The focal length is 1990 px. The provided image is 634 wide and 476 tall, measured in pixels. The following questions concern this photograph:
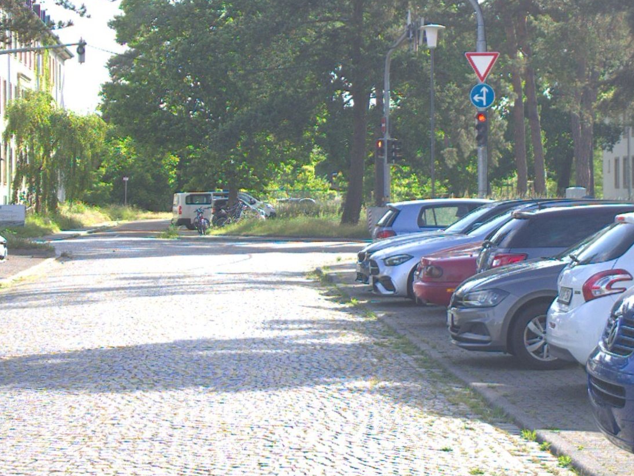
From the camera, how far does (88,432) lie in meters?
12.8

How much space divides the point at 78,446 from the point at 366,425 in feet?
7.72

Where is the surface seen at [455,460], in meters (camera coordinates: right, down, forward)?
(0.83, 1.33, 12.06)

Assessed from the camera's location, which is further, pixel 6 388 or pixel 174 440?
pixel 6 388

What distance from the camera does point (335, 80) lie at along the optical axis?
76860 mm

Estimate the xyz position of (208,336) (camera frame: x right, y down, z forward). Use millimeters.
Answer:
(-1169, 1057, 21462)

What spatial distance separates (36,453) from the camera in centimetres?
1160

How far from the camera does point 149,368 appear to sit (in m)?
17.2

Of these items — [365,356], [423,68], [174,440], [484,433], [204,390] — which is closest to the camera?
[174,440]

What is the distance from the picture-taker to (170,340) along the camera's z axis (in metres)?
20.9

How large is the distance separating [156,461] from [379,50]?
67.2 metres

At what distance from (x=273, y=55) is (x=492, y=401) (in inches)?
2402

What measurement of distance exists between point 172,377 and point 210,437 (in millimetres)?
4249

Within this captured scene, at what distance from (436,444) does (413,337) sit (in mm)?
9852

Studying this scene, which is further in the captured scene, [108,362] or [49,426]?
[108,362]

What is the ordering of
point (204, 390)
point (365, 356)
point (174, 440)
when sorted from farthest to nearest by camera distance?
point (365, 356)
point (204, 390)
point (174, 440)

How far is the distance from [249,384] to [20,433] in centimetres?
372

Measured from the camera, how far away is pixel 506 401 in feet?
51.5

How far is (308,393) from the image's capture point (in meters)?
15.6

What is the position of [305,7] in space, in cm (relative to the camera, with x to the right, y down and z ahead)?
(-44, -857, 7468)

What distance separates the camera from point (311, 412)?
14229mm

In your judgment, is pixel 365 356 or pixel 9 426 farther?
pixel 365 356

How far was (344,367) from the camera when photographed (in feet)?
59.8
